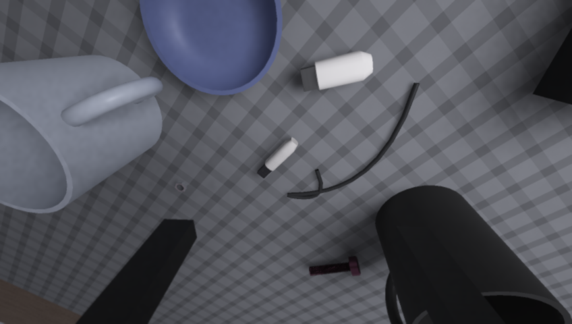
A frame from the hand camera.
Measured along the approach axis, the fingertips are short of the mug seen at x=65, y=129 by 2.2cm.
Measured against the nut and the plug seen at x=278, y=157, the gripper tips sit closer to the plug.
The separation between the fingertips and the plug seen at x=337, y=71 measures 9.7cm.
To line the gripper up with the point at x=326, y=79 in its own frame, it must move 6.2cm up.
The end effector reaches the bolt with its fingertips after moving 4.7cm to the right, 12.7cm down and 9.0cm forward.
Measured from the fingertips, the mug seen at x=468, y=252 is 10.9cm away.
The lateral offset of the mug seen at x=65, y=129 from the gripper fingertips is 11.7cm to the left.
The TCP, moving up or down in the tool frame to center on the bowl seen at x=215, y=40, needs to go 8.5cm up.
